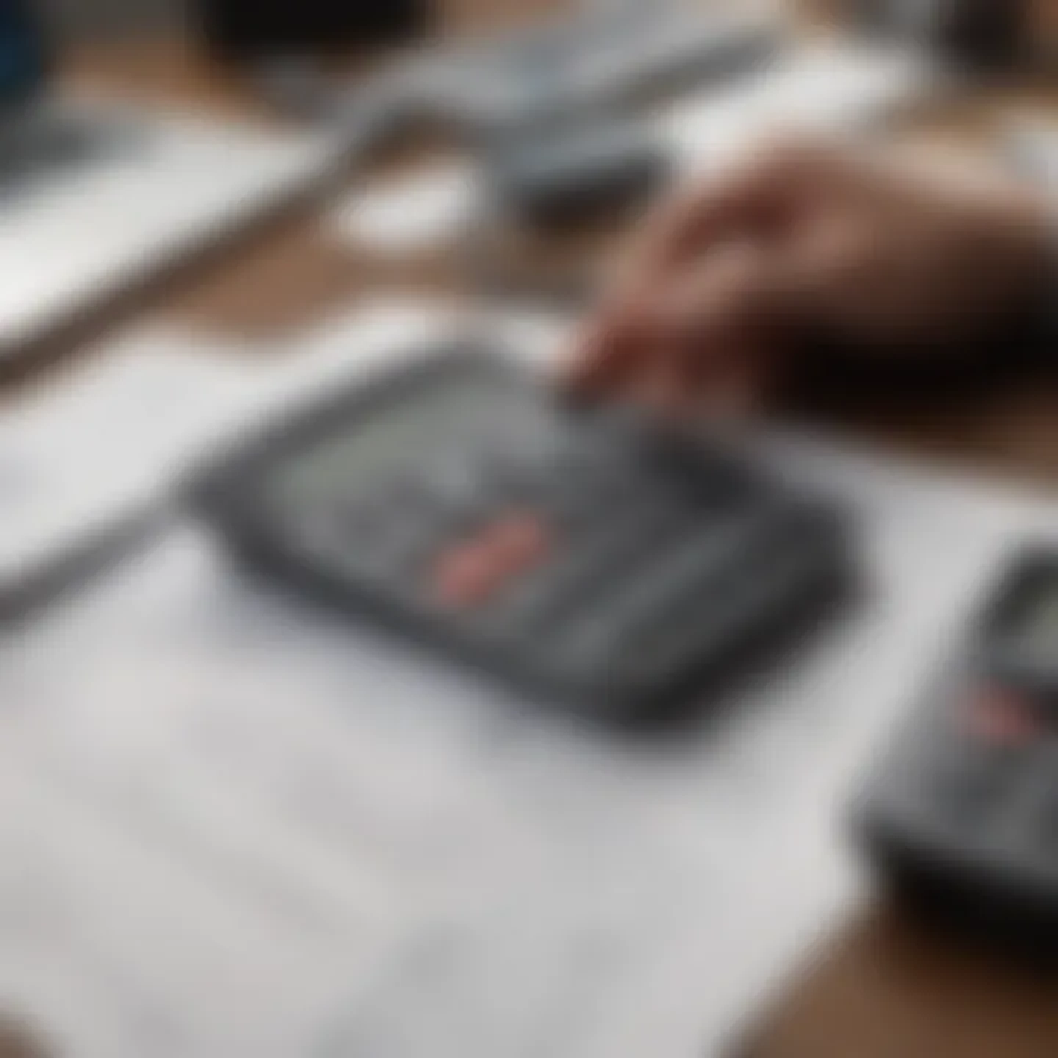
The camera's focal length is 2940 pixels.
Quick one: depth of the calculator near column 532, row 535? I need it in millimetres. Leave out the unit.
657
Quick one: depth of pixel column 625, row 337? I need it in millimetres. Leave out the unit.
739
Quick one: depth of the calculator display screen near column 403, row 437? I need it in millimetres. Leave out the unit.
697
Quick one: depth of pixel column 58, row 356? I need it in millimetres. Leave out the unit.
795
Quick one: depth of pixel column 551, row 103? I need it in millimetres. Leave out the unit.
945
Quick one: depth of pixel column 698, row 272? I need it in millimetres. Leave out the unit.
769
